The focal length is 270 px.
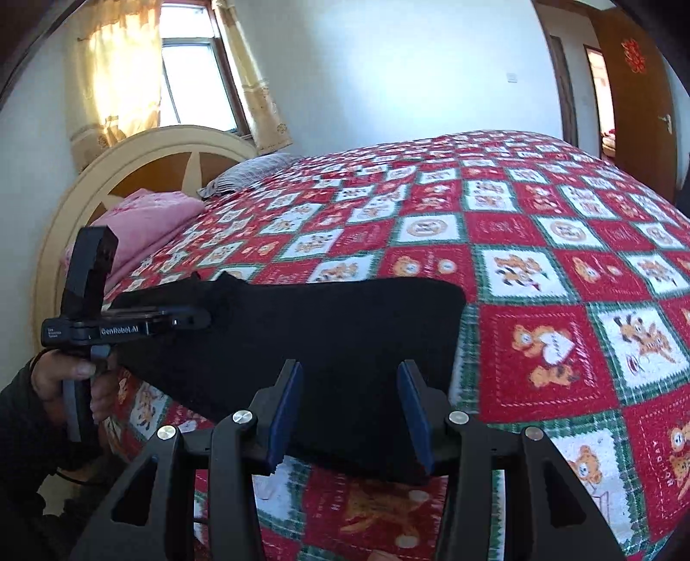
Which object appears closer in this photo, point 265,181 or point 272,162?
point 265,181

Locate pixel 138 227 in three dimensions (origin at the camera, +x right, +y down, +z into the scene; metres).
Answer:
(-0.680, -0.229, 0.659)

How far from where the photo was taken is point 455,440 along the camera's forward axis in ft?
0.225

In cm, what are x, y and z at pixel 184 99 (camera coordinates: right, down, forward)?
(-106.9, -131.0, 114.6)

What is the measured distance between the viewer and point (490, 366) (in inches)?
5.95

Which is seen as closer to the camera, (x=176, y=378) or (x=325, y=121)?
(x=176, y=378)

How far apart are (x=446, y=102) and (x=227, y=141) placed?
1.692m

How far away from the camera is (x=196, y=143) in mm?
1191

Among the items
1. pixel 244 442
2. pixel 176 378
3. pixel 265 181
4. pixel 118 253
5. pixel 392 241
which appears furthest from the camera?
pixel 265 181

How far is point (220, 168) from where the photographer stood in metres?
1.394

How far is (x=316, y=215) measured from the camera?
494 mm

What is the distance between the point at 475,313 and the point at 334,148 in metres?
2.391

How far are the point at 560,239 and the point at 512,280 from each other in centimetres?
12.1

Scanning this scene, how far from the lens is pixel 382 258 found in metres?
0.292

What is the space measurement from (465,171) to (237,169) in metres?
1.225

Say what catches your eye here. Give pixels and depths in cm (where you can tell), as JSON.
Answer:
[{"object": "pink blanket", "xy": [146, 224], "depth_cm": 68.4}, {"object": "curved headboard", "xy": [142, 159], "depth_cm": 90.3}, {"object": "striped pillow", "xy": [250, 171], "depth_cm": 124.3}, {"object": "pants", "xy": [345, 336]}]

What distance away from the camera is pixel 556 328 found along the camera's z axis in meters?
0.151

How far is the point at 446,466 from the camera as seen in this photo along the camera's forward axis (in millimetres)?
63
